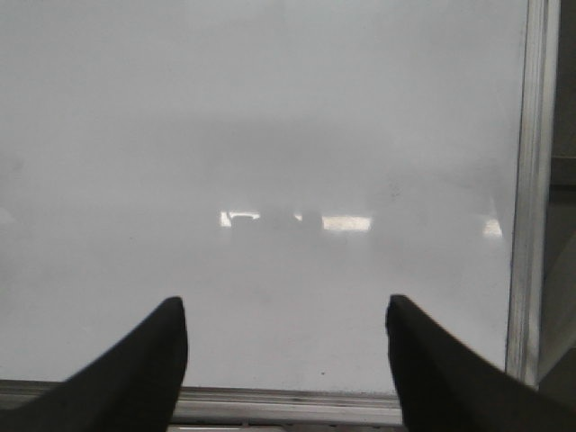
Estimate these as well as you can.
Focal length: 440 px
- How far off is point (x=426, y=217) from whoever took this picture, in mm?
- 279 millimeters
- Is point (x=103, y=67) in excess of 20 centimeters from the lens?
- Yes
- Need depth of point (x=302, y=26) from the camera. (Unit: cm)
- 27.2 centimeters
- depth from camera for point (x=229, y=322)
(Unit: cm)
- 27.9 centimeters
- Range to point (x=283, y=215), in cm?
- 27.7 centimeters
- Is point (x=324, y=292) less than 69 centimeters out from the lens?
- Yes
